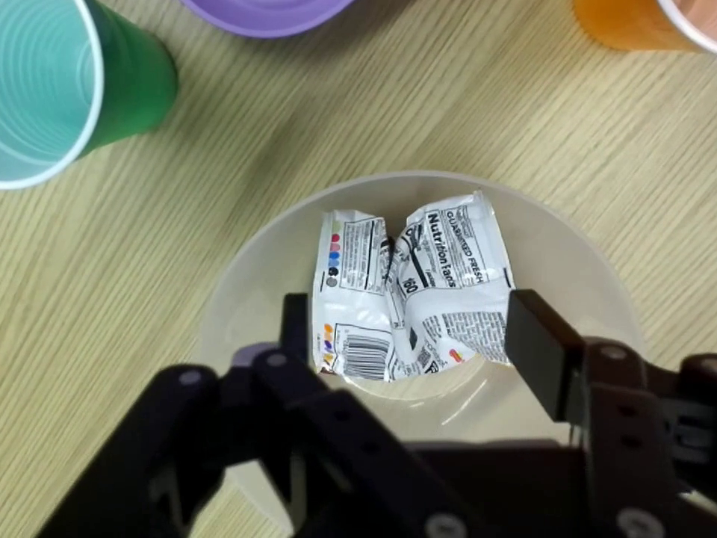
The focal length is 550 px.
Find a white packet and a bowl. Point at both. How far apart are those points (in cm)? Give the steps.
White packet: pixel (449, 275), depth ≈ 27.1 cm
Bowl: pixel (469, 404), depth ≈ 33.5 cm
Gap across the image ≈ 8.6 cm
Depth gap = 33.5 − 27.1 = 6.4 cm
Total distance = √(gap across the image² + depth gap²) = √(8.6² + 6.4²) = 10.7 cm
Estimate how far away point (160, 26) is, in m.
0.303
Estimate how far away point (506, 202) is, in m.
0.236
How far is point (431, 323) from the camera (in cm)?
29.9
